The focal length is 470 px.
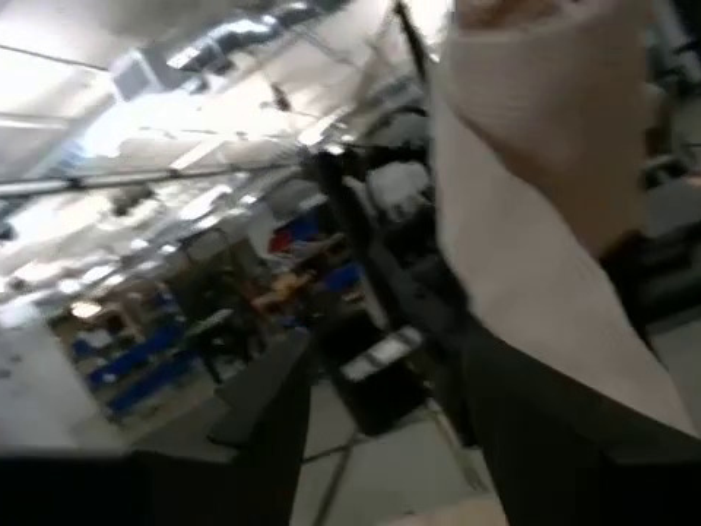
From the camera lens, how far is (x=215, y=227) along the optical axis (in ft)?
16.609

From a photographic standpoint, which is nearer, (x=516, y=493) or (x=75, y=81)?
(x=516, y=493)

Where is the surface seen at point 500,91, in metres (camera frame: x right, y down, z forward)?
(0.048, -0.055, 0.151)

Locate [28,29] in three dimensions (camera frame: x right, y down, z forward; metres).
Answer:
(-1.838, -1.330, 2.665)

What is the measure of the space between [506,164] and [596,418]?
0.384 ft

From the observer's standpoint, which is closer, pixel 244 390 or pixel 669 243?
pixel 244 390

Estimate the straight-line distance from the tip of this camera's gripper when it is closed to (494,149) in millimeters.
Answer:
91

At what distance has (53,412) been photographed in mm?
4777

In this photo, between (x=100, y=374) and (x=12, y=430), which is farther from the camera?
(x=100, y=374)

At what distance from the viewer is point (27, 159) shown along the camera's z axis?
11.779 feet

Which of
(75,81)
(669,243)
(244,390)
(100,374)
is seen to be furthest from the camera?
(100,374)

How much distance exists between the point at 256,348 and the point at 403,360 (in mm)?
4341

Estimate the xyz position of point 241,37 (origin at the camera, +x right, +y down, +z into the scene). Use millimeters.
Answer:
(-794, -1646, 3441)

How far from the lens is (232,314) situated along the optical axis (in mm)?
4224

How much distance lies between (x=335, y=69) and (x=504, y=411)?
16.115ft

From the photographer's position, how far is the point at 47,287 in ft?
15.799

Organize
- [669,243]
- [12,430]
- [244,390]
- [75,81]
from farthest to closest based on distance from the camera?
[12,430]
[75,81]
[669,243]
[244,390]

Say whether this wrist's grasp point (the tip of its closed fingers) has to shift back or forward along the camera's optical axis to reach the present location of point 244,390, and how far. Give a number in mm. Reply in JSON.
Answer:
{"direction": "back", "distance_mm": 36}

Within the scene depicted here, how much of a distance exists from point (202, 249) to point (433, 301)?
506.8 cm

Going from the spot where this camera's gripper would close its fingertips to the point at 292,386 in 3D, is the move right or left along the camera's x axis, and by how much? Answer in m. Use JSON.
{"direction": "left", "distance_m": 0.019}

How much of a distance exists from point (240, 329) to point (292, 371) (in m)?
4.391

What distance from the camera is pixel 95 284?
4889mm

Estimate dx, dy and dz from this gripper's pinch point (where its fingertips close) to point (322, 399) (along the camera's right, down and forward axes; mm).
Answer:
(-240, 1088, 3714)

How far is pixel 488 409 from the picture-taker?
0.292 ft

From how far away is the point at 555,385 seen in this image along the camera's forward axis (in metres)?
0.076

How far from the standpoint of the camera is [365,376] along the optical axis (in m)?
0.242

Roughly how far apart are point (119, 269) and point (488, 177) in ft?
17.633
